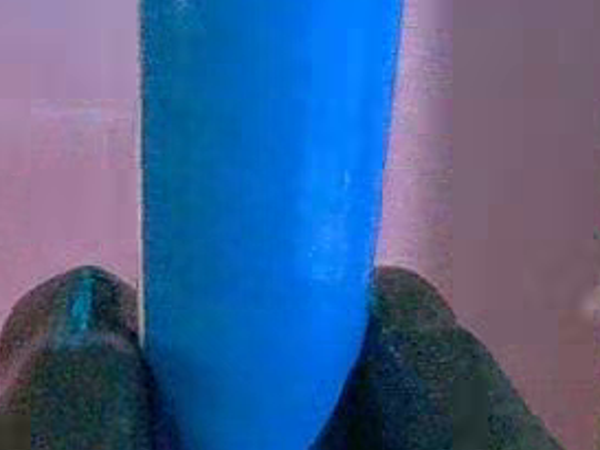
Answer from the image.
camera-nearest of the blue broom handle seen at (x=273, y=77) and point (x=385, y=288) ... the blue broom handle seen at (x=273, y=77)
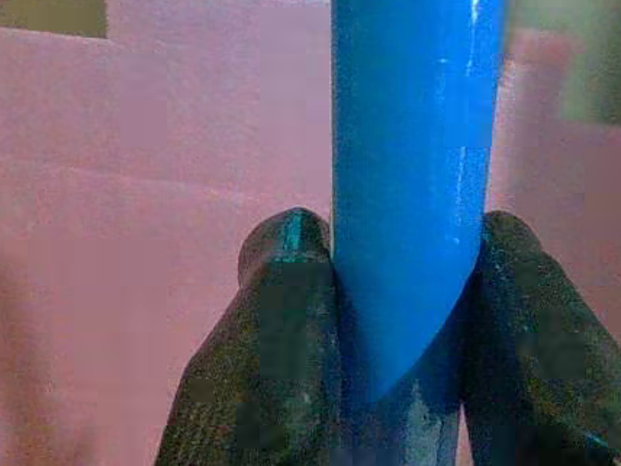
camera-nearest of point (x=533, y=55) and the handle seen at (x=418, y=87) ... the handle seen at (x=418, y=87)
